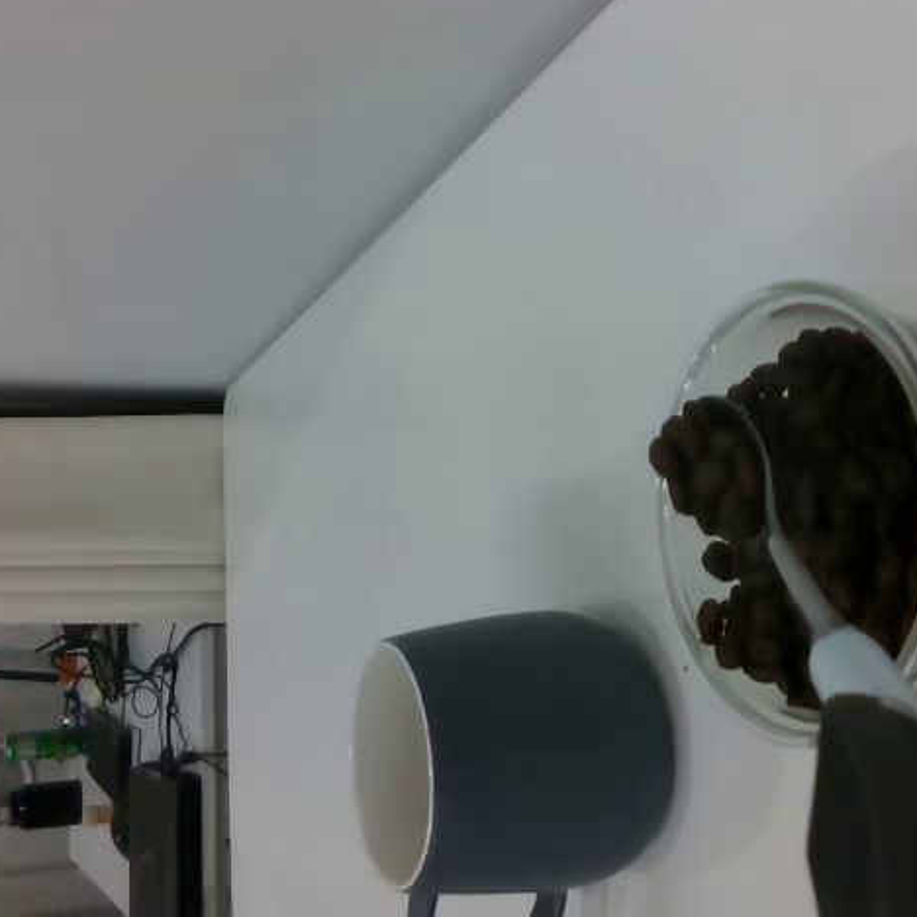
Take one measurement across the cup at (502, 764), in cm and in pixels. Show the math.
Physical span ≈ 11.2 cm
Endpoints: (353, 764), (675, 764)
Apparent span = 675 − 353 = 322 px
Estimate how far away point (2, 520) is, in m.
0.926
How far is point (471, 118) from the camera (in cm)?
54.3
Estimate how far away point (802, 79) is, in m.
0.342
